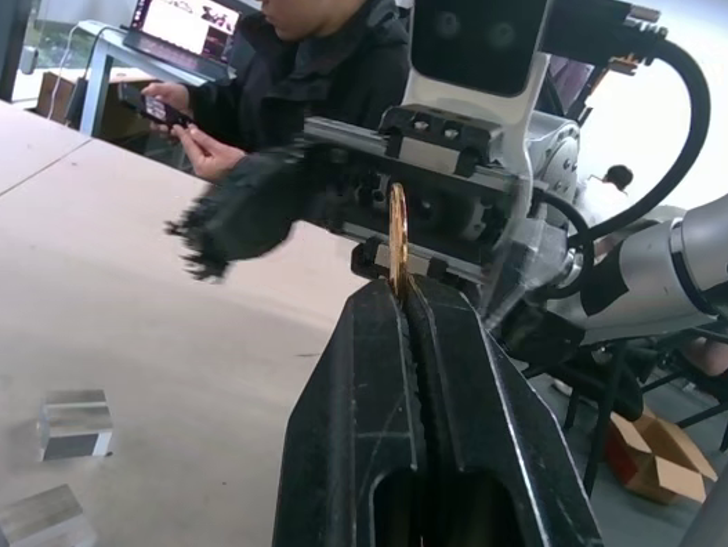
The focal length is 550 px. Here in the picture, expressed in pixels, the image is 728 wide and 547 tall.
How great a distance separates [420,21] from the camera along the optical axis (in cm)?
16.3

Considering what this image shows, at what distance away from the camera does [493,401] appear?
63 mm

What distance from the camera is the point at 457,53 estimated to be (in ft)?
0.543

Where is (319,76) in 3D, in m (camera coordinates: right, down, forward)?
(-0.074, -0.330, 0.905)

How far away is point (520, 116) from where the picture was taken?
169mm

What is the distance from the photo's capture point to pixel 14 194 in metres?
0.439

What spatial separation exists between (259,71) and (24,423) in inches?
32.55

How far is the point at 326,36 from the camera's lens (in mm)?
894

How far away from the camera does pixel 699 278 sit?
0.296 metres

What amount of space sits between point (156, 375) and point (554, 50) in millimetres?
285

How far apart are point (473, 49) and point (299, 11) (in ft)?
2.636

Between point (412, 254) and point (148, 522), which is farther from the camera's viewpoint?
point (148, 522)

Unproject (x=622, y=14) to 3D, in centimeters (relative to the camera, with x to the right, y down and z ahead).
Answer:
(6.8, -6.9, 14.4)

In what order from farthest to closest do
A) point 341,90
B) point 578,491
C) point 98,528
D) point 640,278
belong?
point 341,90, point 640,278, point 98,528, point 578,491

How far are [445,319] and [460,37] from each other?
0.116m

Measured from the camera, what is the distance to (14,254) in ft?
1.223

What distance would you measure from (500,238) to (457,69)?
0.178ft

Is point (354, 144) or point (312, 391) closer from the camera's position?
point (312, 391)

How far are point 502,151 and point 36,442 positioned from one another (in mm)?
250

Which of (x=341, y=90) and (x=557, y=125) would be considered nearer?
(x=557, y=125)

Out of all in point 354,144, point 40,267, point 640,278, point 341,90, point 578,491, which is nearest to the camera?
point 578,491

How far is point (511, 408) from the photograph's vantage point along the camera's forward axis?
6.3cm

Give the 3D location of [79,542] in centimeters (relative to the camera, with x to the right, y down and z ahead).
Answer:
(-11.2, 10.6, 21.2)
